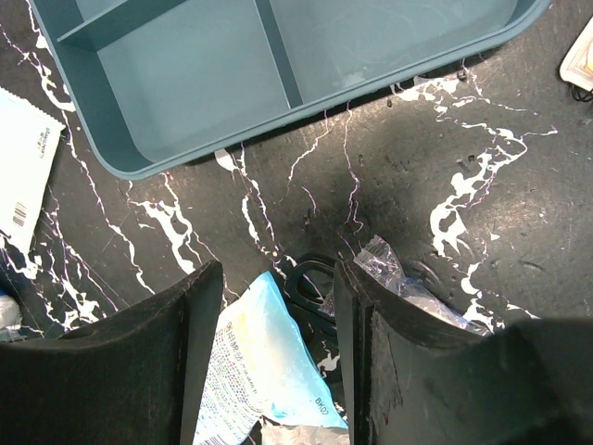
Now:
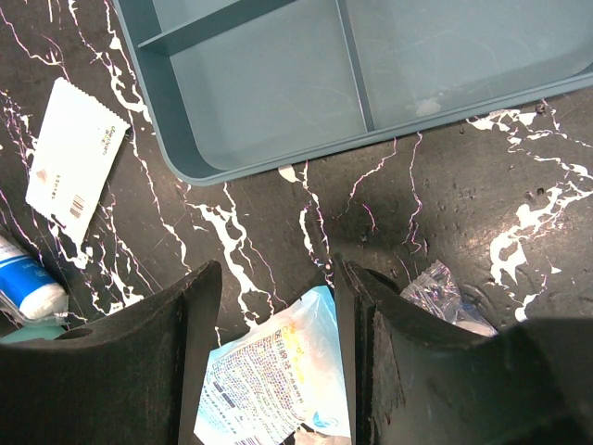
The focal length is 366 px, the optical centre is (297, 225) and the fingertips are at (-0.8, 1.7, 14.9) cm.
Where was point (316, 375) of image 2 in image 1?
[268, 364]
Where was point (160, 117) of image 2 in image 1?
[88, 113]
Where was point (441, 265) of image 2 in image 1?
[380, 240]
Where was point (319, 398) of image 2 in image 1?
[272, 387]
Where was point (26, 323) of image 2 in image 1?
out of view
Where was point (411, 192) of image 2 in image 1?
[348, 170]
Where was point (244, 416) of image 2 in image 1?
[205, 415]
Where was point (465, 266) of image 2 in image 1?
[408, 241]
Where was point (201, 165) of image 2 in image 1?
[137, 159]
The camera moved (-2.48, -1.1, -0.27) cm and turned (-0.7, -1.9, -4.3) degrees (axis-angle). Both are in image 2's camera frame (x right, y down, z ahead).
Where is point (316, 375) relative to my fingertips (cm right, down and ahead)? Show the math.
Match in image 1: (268, 364)
Lens distortion: small
Without the rotation = (268, 364) rotated by (0.7, 1.9, 4.3) degrees = (270, 356)
Shift in x = 270 - 316 = -46 px
Pixels from centre = 270 - 297 = -27 px
Depth = (focal length * move right - pixels from centre * move ahead) / shift = (366 * (-2.48) - (-27) * (-0.27)) / (-46) = (-907.68 - 7.29) / (-46) = -914.97 / (-46) = 19.9 cm
Right of the camera = (x - centre x) * depth / focal length = (316 - 297) * 19.9 / 366 = 1.0 cm
Down from the camera = (y - centre y) * depth / focal length = (375 - 225) * 19.9 / 366 = 8.2 cm
Offset = (right, down, depth) - fingertips = (1.0, 8.2, 19.9) - (-0.8, 1.7, 14.9) = (1.8, 6.5, 5.0) cm
Would closing now pinch that exact spot? no
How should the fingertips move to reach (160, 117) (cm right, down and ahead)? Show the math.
Match in image 1: (88, 113)
Lens distortion: small
Without the rotation = (88, 113) rotated by (0.7, 1.9, 4.3) degrees = (112, 95)
Shift in x = 112 - 160 = -48 px
Pixels from centre = 112 - 297 = -185 px
Depth = (focal length * move right - pixels from centre * move ahead) / shift = (366 * (-2.48) - (-185) * (-0.27)) / (-48) = (-907.68 - 49.95) / (-48) = -957.63 / (-48) = 20.0 cm
Right of the camera = (x - centre x) * depth / focal length = (160 - 297) * 20.0 / 366 = -7.5 cm
Down from the camera = (y - centre y) * depth / focal length = (117 - 225) * 20.0 / 366 = -5.9 cm
Offset = (right, down, depth) - fingertips = (-7.5, -5.9, 20.0) - (-0.8, 1.7, 14.9) = (-6.7, -7.6, 5.1) cm
Would closing now pinch that exact spot? no
